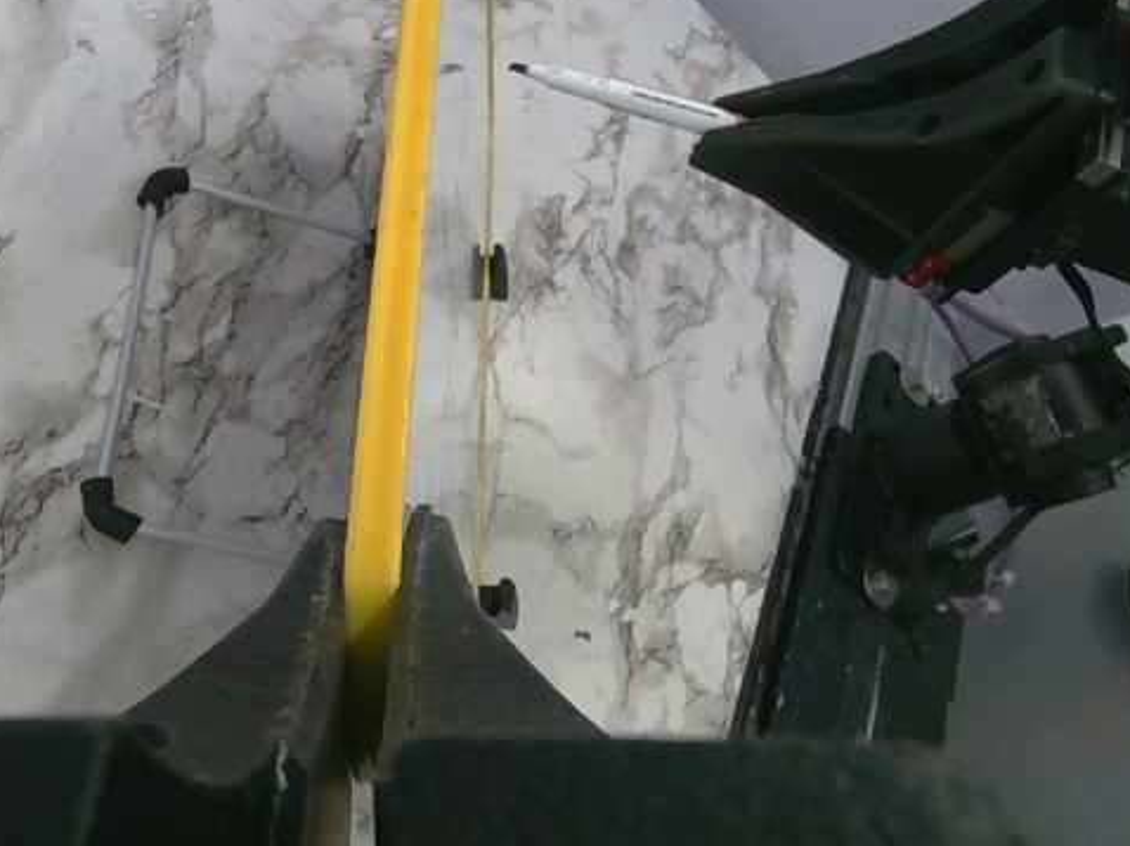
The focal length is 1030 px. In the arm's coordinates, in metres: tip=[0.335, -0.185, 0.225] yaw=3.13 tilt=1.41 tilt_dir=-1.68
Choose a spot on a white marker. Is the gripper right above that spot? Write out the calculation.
White marker: at (696, 116)
Spot straight below the gripper: (35, 771)
Gap right in the picture ≈ 0.149 m
Gap up in the picture ≈ 0.206 m
Picture right, in the arm's axes = (cos(yaw), sin(yaw)) = (cos(3.13), sin(3.13)) = (-1.000, 0.012)
Picture up, in the arm's axes = (-sin(yaw), cos(yaw)) = (-0.012, -1.000)
Move = gap right × picture right + gap up × picture up = 0.149 × (-1.000, 0.012) + 0.206 × (-0.012, -1.000) = (-0.151, -0.204) m
Goal = tip + move = (0.335, -0.185) + (-0.151, -0.204) = (0.184, -0.389) m
Distance to move = √((-0.151)² + (-0.204)²) = 0.254 m
Lined up (within 0.02 m)? 0.254 ≥ 0.02, so no
